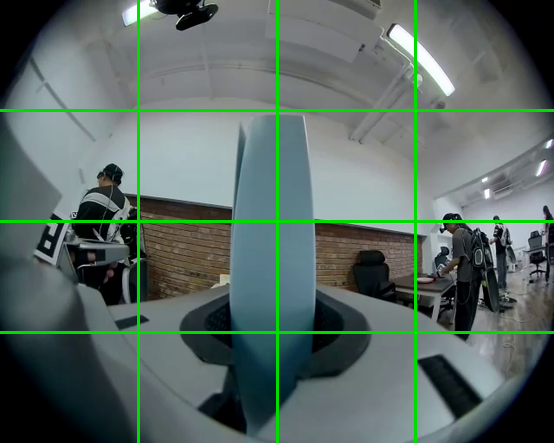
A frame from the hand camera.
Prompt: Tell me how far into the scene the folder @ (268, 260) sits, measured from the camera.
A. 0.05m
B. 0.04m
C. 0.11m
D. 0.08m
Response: D

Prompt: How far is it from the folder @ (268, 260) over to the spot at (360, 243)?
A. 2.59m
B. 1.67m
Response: B

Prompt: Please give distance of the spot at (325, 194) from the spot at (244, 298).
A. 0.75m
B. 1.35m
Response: B

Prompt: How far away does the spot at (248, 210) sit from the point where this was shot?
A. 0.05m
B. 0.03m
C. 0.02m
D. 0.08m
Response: D

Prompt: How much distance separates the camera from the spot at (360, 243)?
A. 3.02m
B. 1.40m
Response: B

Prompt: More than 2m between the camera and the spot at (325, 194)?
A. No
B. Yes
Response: A

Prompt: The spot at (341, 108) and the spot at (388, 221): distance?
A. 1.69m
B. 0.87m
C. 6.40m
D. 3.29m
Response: A

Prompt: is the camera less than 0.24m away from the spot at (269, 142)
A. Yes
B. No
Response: A

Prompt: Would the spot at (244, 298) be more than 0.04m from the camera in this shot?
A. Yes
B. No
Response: A

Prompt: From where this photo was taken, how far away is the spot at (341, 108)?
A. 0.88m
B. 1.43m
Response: B

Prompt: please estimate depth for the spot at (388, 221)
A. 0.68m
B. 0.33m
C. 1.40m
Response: C

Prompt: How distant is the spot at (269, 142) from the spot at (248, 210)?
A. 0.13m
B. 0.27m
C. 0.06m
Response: C

